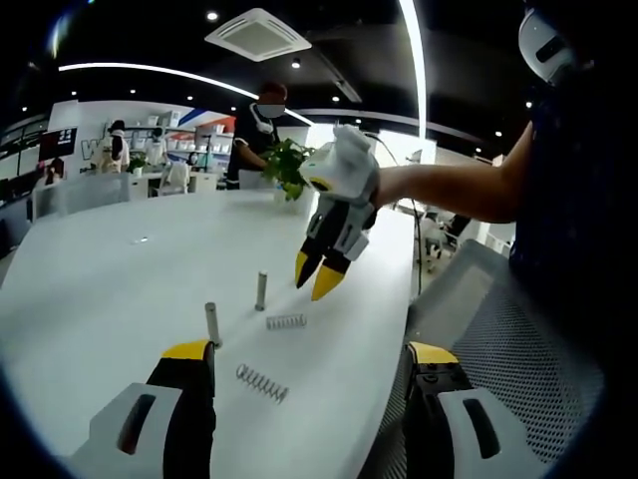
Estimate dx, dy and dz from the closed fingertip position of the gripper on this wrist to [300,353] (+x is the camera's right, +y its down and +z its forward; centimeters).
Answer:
(-2.1, 6.4, 10.7)

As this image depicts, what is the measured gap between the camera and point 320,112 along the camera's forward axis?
4.50 metres

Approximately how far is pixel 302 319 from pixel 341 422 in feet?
0.51

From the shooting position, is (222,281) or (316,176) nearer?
(316,176)

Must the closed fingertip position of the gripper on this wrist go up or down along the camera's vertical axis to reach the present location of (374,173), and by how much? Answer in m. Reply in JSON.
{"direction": "up", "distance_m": 0.143}

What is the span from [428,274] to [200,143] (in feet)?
14.63

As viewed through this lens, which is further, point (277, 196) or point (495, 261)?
point (277, 196)

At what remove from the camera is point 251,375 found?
17.9cm

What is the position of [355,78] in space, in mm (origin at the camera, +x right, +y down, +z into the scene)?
(741, -3168, 2965)

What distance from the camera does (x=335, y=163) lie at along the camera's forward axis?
20.2cm

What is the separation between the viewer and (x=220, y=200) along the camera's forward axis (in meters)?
1.00

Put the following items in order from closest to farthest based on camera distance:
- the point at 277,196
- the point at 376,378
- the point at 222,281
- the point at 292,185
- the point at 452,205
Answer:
1. the point at 376,378
2. the point at 452,205
3. the point at 222,281
4. the point at 292,185
5. the point at 277,196

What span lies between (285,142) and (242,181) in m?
0.70

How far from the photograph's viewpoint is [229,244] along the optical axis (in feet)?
1.58

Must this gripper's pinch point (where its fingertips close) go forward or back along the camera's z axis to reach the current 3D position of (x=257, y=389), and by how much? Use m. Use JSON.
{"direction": "forward", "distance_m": 0.049}

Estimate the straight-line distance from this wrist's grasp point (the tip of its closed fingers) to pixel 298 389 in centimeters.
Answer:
10.3

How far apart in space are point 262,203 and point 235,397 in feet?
3.30

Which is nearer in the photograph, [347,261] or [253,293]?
[347,261]

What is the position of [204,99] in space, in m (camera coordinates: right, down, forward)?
(-2.378, -3.181, 3.230)

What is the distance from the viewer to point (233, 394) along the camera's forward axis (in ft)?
0.50

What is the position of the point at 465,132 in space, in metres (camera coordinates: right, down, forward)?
(3.109, -2.406, 3.086)

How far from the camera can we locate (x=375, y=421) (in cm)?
14.5

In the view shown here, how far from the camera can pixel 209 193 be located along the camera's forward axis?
1.15 meters

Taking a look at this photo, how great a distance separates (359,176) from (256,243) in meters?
0.37

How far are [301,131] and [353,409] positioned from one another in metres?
6.07

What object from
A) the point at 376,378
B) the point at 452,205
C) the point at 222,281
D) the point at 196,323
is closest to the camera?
the point at 376,378

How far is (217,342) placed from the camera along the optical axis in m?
0.20
